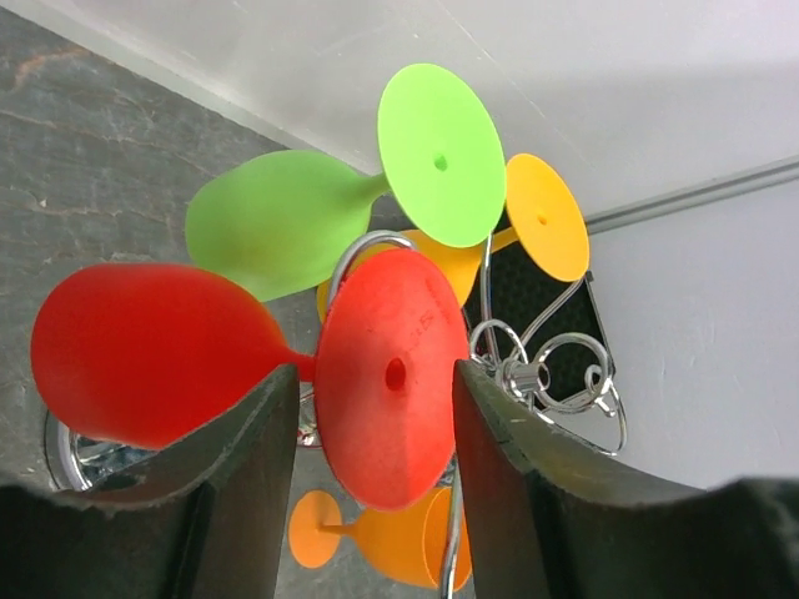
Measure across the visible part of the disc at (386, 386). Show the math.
Real size ≈ 7.2 cm
Edge pixels: (369, 506), (407, 249)
Size in the image = √((407 - 369)² + (506 - 249)²) = 260 px
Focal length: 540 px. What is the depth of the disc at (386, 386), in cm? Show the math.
Distance = focal length · real size / size in the image = 540 · 7.2 / 260 = 15.0 cm
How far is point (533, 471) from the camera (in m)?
0.075
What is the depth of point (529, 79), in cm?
59.5
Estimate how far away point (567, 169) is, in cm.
79.6
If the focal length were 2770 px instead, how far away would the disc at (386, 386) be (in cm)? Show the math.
Distance = focal length · real size / size in the image = 2770 · 7.2 / 260 = 76.7 cm
